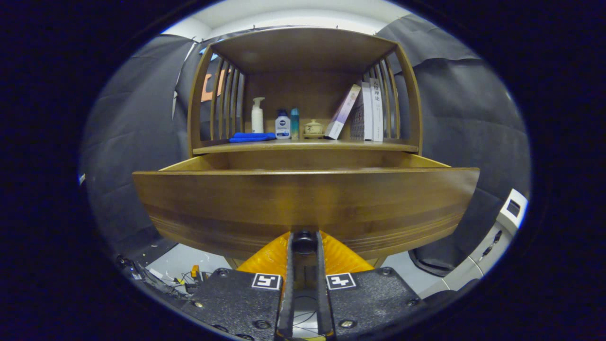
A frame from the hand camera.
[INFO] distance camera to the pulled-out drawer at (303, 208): 0.14 m
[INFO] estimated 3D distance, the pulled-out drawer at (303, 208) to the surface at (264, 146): 0.19 m
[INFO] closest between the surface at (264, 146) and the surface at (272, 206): the surface at (272, 206)
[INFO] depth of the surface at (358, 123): 0.50 m
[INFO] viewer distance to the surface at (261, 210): 0.14 m
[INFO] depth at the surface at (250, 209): 0.14 m
